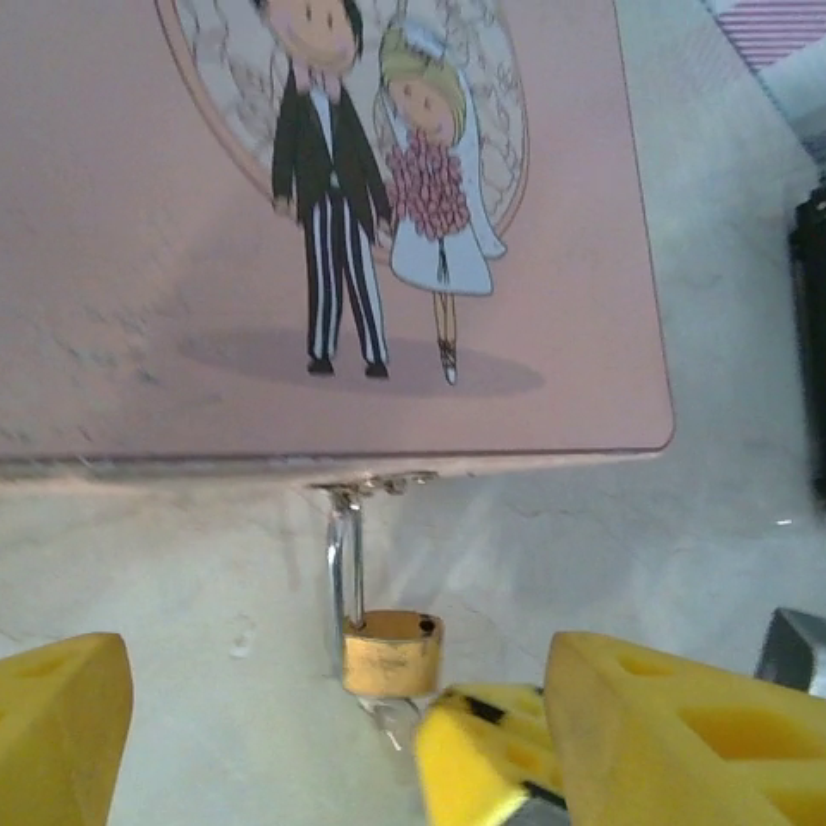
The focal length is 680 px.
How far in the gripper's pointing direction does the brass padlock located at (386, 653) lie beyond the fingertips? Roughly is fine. About 8 cm.
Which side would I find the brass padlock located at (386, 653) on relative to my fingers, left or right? Right, judging by the image.
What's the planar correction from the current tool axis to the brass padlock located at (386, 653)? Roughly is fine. Go 2 cm right and 8 cm down.
